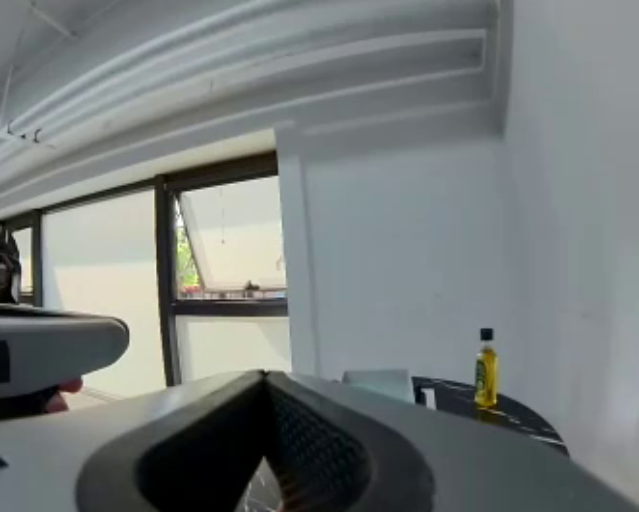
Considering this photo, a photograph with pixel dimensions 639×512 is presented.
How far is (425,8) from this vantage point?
908 mm

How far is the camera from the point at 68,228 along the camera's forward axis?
202.8 centimetres

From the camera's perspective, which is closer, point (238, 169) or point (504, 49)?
point (504, 49)

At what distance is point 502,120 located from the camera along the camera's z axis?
3.670 ft

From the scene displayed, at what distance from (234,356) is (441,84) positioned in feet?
6.192

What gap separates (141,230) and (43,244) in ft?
4.669

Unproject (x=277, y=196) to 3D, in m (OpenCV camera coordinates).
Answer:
(-0.257, -0.369, 1.755)

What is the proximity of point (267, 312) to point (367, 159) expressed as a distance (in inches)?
38.54

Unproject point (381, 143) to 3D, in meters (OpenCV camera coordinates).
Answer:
(0.289, -0.501, 1.271)

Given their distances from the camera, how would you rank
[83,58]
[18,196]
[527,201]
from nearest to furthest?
[527,201]
[83,58]
[18,196]

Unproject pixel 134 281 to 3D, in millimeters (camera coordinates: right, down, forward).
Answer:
(-1342, 203, 1871)

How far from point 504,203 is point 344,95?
876mm

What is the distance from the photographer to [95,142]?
1553mm

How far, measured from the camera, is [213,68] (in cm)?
106.9

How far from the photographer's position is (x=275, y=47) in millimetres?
1019

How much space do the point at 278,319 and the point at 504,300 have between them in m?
1.155

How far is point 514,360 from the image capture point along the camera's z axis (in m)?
1.153

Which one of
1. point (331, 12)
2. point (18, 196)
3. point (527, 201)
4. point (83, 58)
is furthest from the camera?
point (18, 196)

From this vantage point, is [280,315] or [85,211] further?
[85,211]

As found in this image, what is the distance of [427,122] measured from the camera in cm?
123.0

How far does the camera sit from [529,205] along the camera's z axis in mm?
1038

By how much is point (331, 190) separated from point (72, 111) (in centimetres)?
150.8

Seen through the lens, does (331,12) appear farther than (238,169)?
No
